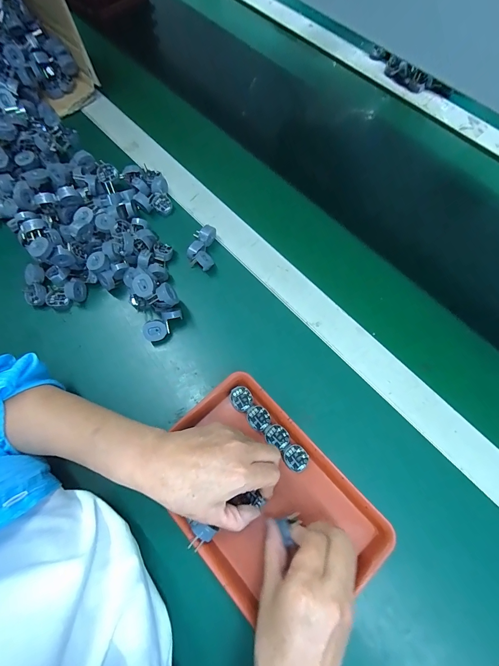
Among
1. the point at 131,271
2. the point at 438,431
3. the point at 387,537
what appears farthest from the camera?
the point at 131,271

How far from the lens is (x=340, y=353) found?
1.282 feet

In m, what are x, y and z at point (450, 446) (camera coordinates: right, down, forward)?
(0.229, 0.129, 0.348)

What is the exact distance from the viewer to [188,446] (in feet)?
0.93

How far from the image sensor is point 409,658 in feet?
0.94

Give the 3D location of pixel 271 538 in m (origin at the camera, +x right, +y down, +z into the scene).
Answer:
(0.021, 0.198, 0.296)

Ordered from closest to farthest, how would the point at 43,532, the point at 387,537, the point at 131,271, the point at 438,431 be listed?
the point at 43,532, the point at 387,537, the point at 438,431, the point at 131,271

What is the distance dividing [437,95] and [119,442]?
0.75 metres

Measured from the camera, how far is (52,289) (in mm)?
398

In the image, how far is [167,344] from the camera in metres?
0.40

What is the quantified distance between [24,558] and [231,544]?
7.30 inches

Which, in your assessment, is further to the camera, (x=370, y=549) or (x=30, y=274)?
(x=30, y=274)

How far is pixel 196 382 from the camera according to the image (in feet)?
1.25

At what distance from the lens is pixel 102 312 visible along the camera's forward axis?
1.361 ft

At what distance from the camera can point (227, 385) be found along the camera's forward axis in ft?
1.18

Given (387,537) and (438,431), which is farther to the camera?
(438,431)

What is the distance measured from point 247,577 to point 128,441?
19.4 cm

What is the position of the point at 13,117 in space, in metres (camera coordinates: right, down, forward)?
(-0.347, -0.316, 0.450)

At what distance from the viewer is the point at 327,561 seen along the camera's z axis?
250mm

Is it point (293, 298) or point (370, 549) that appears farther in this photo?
point (293, 298)

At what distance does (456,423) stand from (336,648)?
0.25m

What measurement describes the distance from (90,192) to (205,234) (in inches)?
7.11

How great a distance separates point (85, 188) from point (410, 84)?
60.7cm
